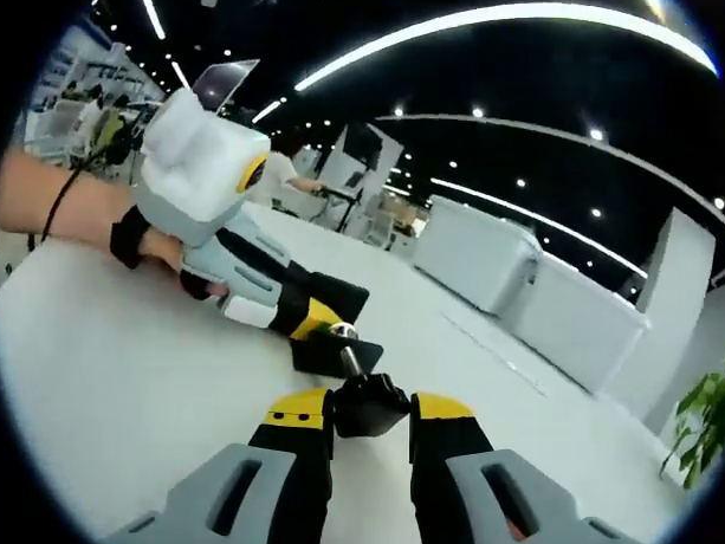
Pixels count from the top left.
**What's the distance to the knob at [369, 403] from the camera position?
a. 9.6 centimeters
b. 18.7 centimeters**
a. 9.6 centimeters

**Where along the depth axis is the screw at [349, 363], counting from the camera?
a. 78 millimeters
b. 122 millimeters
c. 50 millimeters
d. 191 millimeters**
b. 122 millimeters

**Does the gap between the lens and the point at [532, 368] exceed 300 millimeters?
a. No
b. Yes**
b. Yes

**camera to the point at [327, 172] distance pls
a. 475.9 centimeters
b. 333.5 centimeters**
a. 475.9 centimeters

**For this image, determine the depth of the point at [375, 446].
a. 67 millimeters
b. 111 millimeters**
b. 111 millimeters

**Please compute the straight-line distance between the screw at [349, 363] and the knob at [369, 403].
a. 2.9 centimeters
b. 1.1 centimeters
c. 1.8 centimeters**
a. 2.9 centimeters

